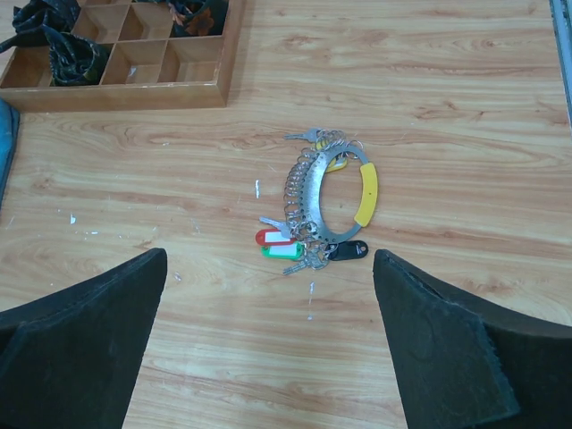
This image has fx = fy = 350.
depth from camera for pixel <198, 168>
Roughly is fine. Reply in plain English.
Estimated at 0.47 meters.
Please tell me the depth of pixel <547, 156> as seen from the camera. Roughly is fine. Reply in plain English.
The depth is 0.41 meters.
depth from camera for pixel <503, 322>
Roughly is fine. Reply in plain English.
I'd estimate 0.07 meters.
